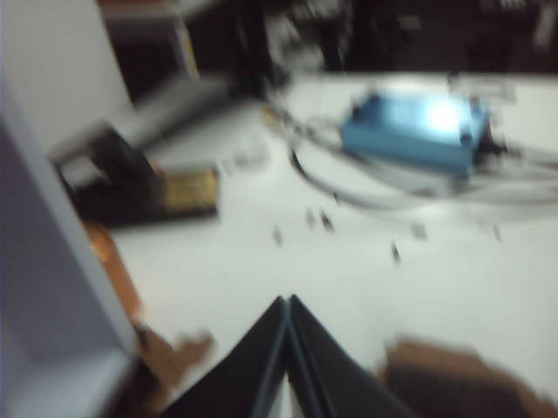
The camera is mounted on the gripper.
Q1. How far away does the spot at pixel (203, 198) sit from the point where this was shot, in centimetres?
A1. I'd say 39.7 cm.

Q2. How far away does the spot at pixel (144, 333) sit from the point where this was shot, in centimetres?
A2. I'd say 27.3 cm.

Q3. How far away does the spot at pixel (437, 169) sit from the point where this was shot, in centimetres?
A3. I'd say 42.8 cm.

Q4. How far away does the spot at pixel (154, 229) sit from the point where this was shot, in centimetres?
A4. I'd say 38.0 cm.

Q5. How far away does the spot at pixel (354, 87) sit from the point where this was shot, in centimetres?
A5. I'd say 61.8 cm.

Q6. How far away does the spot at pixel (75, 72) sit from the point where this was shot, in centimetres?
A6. I'd say 54.7 cm.

